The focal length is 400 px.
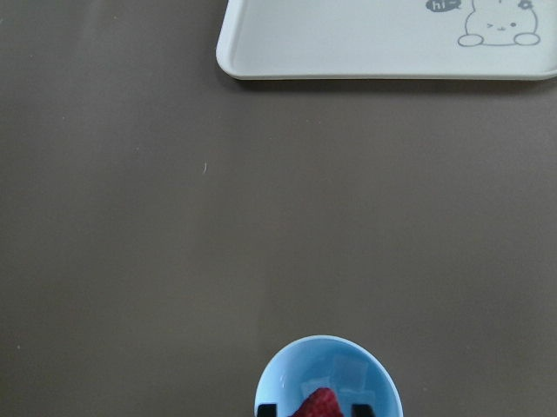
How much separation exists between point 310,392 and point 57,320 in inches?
9.54

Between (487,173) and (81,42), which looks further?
(81,42)

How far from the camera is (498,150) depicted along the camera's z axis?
0.299 meters

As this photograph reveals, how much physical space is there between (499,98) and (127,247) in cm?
33.5

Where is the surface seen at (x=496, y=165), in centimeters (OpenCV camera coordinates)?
(16.0, -3.1, 29.7)

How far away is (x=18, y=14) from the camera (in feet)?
1.683

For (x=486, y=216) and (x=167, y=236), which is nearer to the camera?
(x=486, y=216)

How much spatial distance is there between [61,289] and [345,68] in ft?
1.073

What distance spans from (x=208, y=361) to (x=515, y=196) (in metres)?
0.260

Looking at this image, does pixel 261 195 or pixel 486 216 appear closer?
pixel 486 216

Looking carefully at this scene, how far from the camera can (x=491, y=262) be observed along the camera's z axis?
27.9 cm

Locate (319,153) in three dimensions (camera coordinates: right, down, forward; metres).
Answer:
(0.034, -0.046, 0.339)

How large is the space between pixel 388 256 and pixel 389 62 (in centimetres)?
16.6

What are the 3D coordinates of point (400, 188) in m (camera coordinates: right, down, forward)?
(0.094, -0.015, 0.312)

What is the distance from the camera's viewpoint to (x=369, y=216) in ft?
1.024

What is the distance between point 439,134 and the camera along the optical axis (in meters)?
0.316

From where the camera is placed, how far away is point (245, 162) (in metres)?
0.357

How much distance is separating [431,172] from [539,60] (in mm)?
120

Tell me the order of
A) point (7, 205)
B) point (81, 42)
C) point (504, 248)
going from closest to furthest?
point (504, 248) → point (7, 205) → point (81, 42)

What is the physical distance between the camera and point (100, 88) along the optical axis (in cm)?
43.3

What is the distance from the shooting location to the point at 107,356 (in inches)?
13.35

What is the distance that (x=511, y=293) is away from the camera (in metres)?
0.270

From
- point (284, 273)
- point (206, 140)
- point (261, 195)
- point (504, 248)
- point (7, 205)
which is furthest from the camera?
point (7, 205)
